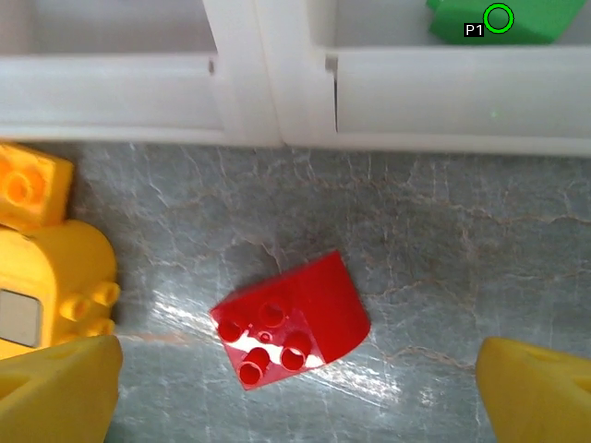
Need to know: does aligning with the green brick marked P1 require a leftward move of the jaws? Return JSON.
{"estimate": false}
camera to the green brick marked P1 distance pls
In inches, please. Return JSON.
{"estimate_in": 3.8}
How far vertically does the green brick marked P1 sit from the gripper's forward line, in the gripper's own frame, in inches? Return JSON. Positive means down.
{"down_in": -3.1}
